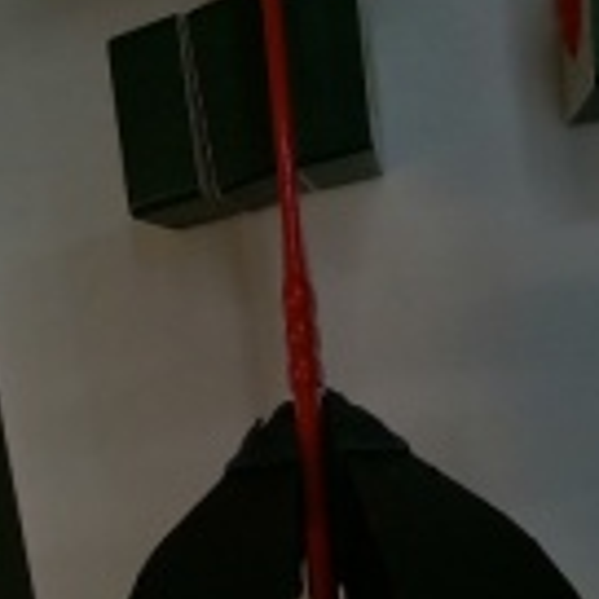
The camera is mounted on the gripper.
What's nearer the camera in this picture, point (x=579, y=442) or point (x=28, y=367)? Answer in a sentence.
Looking at point (x=579, y=442) and point (x=28, y=367), what sits nearer the lens is point (x=579, y=442).
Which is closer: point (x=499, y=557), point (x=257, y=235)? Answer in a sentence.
Comparing point (x=499, y=557) and point (x=257, y=235), the smaller distance from the camera belongs to point (x=499, y=557).
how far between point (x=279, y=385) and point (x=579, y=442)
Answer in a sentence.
The real-world distance between point (x=279, y=385) and point (x=579, y=442) is approximately 89 mm.
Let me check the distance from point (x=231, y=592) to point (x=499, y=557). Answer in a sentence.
The Euclidean distance from point (x=231, y=592) to point (x=499, y=557) measures 32 mm.
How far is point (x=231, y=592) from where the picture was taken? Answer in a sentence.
The distance between the lens and point (x=231, y=592) is 78 mm.
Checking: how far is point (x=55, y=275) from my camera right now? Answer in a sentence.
Along the camera's viewing axis, point (x=55, y=275) is 231 mm out.
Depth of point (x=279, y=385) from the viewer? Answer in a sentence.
The distance between the lens and point (x=279, y=385) is 216 mm.
